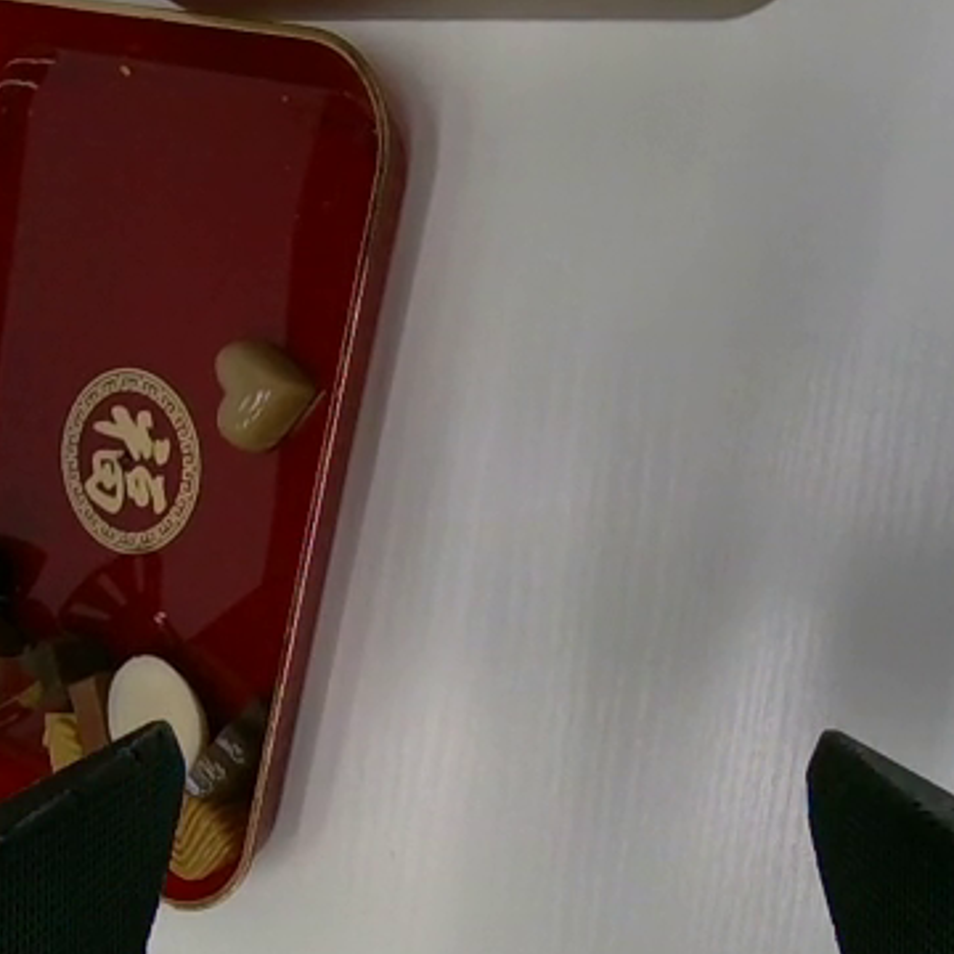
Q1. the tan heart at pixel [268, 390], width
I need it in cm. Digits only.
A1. 2.8

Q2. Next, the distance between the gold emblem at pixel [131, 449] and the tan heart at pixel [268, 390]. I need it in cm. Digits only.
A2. 6.1

